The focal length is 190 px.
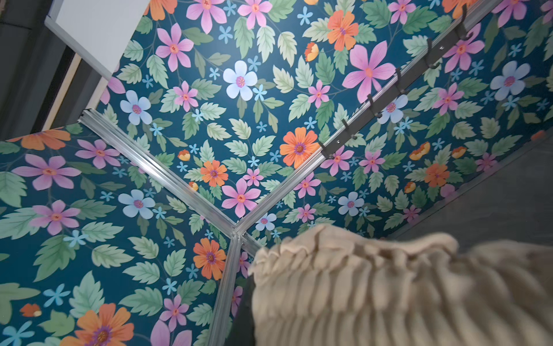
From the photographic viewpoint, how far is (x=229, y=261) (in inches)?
22.39

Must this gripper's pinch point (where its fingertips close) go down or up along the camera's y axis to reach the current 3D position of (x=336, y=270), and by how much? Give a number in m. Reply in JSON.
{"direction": "up", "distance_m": 0.017}

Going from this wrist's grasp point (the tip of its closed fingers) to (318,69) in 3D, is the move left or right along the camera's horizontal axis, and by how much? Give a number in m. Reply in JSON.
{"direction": "right", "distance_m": 0.137}

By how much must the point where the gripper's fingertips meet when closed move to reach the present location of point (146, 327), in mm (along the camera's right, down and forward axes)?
(-217, 209, 258)

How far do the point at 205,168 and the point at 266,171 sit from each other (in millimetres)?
190

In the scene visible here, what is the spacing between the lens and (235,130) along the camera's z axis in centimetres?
55.6

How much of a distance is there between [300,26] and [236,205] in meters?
0.505

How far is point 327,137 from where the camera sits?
0.566 m

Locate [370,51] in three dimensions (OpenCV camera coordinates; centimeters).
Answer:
(26.1, -28.8, 47.9)

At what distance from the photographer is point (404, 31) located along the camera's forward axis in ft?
1.515

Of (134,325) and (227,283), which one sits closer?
(134,325)

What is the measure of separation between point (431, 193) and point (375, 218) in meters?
0.186

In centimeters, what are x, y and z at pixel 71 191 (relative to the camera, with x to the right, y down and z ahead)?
(-40.1, 3.2, 39.7)

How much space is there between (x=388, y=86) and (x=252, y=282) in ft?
1.893

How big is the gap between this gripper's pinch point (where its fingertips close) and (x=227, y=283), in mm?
483

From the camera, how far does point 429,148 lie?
1.894 feet

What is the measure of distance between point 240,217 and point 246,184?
123mm

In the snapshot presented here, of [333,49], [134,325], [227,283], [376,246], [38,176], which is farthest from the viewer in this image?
[227,283]

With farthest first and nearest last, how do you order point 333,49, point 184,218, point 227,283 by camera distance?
point 184,218, point 227,283, point 333,49

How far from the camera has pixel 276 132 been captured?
1.833 feet

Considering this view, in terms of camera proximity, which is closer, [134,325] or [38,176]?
[134,325]

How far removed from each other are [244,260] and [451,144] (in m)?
0.730

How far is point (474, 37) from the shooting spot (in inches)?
18.42

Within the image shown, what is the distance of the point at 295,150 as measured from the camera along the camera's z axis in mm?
580

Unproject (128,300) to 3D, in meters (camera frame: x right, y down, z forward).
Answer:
(-0.252, 0.215, 0.354)

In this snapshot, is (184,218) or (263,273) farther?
(184,218)

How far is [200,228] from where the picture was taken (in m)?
0.603
